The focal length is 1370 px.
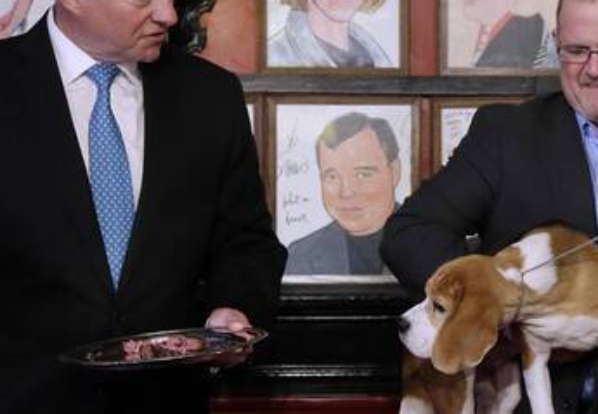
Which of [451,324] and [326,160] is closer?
[451,324]

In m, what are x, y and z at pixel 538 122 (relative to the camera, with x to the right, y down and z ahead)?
(0.44, -0.16, 2.54)

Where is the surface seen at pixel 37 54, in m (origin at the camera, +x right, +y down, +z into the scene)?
(-0.48, -0.28, 2.51)

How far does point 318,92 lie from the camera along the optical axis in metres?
3.89

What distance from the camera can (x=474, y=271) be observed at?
225 centimetres

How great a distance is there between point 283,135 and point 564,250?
5.52ft

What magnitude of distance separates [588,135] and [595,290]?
337mm

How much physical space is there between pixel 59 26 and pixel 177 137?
30cm

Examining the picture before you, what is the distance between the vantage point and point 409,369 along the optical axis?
8.28 ft

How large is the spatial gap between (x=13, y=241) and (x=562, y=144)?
3.28 feet

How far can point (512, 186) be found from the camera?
2.52m

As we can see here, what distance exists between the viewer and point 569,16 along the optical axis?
2.39 metres

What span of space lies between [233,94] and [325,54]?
49.0 inches

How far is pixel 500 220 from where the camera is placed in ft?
8.34

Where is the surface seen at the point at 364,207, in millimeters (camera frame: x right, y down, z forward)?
(188, 0, 3918)

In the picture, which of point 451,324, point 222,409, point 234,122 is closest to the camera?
point 451,324

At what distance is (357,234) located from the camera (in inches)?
154

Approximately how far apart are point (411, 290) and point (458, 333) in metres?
0.27

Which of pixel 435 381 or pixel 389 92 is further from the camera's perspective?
pixel 389 92

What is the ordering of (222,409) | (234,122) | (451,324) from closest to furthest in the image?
(451,324) → (234,122) → (222,409)

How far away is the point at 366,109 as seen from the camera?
3.91 m

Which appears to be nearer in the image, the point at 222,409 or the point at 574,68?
the point at 574,68

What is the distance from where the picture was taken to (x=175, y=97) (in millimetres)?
2582
